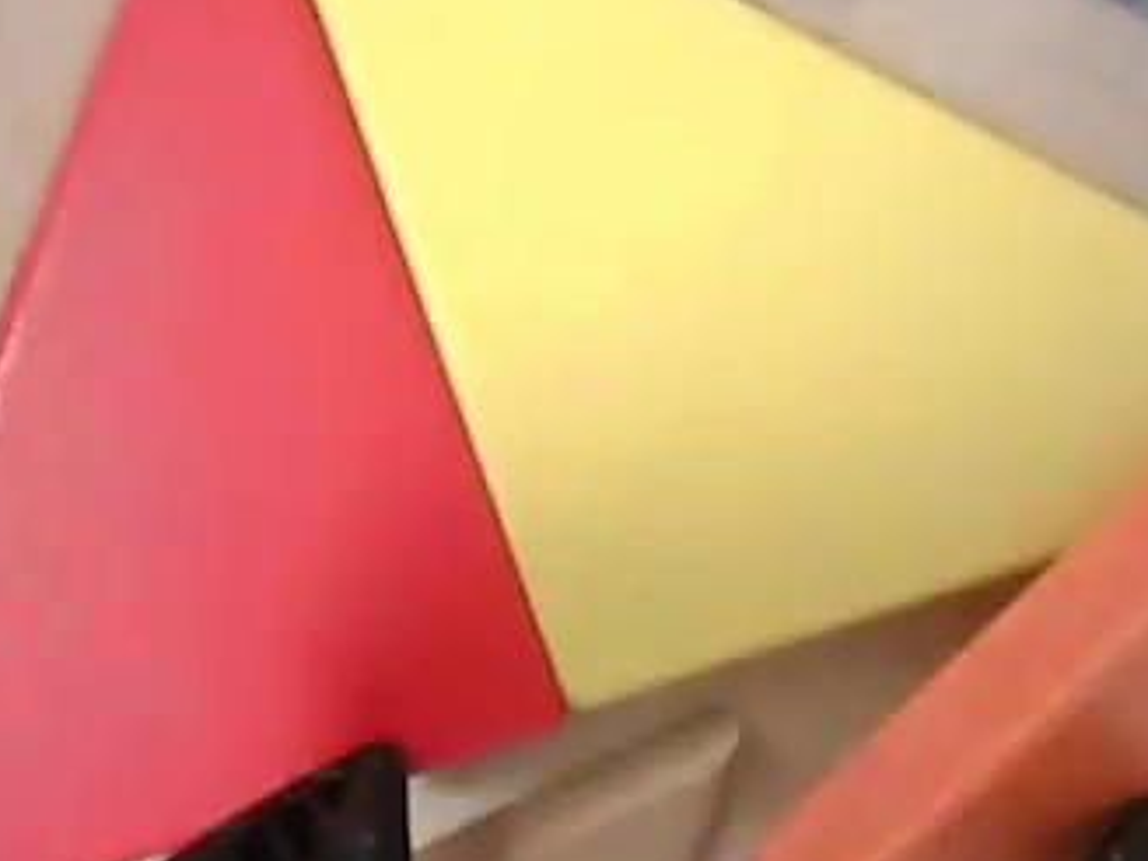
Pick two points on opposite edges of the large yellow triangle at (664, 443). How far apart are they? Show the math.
Physical size ≈ 4.6 cm
Opposite edges: (552, 653), (864, 70)
Size in pixels = √((864 − 552)² + (653 − 70)²) = 661 px
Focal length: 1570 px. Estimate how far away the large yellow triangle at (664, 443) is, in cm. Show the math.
Depth = focal length × physical size ÷ size in pixels = 1570 × 4.6 ÷ 661 = 10.9 cm
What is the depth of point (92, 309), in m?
0.110
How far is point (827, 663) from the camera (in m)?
0.123
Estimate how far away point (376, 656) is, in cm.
11.7
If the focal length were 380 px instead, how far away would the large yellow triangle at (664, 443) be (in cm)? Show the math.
Depth = focal length × physical size ÷ size in pixels = 380 × 4.6 ÷ 661 = 2.6 cm
